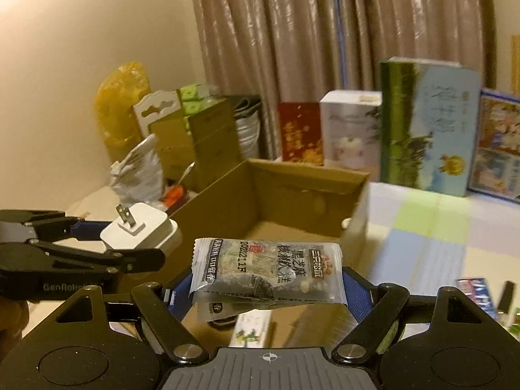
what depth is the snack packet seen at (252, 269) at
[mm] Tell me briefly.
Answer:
Along the camera's viewing axis, the snack packet seen at (252, 269) is 124 mm out.
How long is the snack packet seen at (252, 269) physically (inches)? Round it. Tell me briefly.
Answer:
Lengthwise, the snack packet seen at (252, 269) comes in at around 3 in.
